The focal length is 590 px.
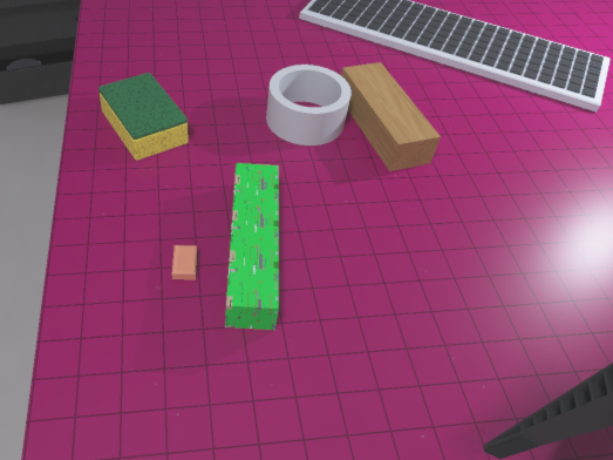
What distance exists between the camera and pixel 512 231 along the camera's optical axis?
0.657 metres

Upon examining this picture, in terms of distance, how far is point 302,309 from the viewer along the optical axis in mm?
554

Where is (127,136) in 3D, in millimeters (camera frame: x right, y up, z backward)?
(-204, 106, -647)

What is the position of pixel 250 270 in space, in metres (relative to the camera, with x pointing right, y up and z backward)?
(-0.051, -0.037, -0.530)

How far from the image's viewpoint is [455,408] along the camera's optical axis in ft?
1.674

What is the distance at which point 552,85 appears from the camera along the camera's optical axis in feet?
2.721

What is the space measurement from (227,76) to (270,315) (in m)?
0.395

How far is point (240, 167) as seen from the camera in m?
0.617

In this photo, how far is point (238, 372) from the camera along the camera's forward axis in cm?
50.2

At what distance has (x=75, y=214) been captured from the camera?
0.592m

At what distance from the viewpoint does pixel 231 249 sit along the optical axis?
0.543 m

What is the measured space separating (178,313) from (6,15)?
155.9 cm

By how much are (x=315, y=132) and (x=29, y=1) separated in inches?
53.34

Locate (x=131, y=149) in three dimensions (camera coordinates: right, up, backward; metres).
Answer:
(-0.199, 0.091, -0.650)

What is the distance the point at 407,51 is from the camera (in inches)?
34.15
